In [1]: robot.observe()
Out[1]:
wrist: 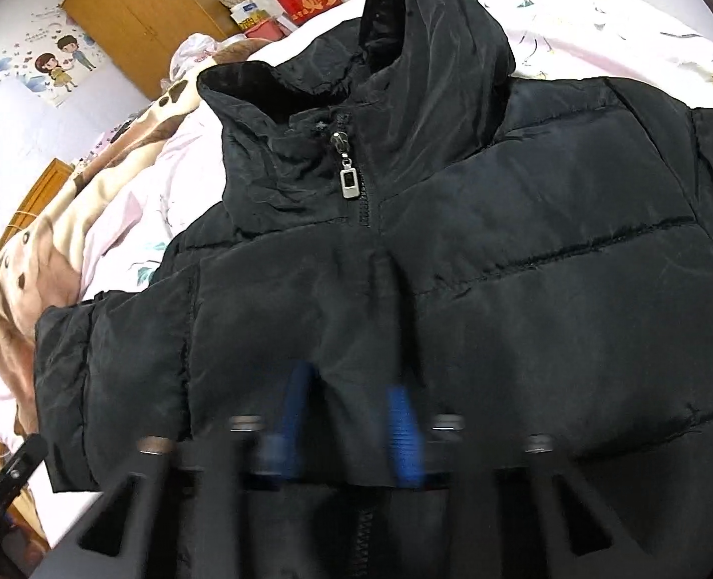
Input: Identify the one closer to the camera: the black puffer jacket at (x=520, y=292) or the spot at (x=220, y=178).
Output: the black puffer jacket at (x=520, y=292)
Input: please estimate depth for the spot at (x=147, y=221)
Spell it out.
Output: seventeen inches
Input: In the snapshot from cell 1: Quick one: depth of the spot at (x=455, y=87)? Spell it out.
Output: five inches
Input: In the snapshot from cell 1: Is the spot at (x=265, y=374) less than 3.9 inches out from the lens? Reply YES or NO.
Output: NO
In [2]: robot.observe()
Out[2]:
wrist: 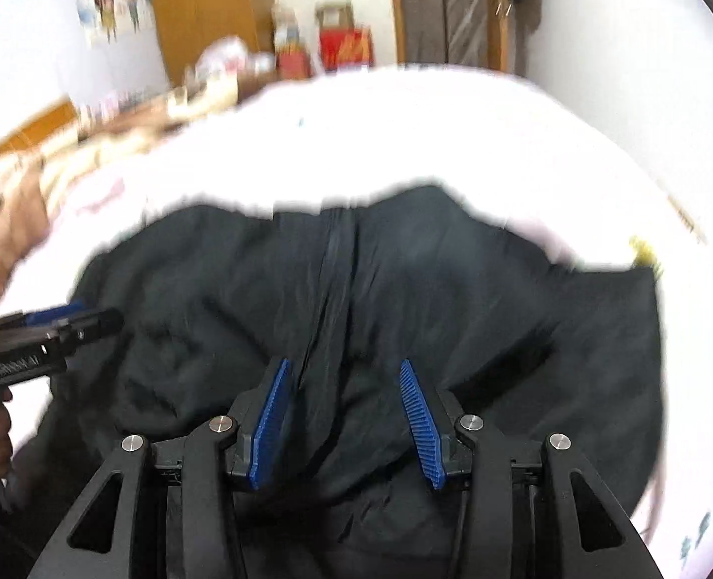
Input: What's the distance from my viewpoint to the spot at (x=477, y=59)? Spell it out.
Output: eighty-one inches
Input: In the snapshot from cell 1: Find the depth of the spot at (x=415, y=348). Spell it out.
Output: five inches
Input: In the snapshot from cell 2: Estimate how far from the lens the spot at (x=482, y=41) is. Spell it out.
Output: seventy-five inches
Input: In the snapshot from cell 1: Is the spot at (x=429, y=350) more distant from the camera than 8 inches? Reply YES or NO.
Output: NO
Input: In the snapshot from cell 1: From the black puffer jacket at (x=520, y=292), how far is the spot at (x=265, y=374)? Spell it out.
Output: four inches
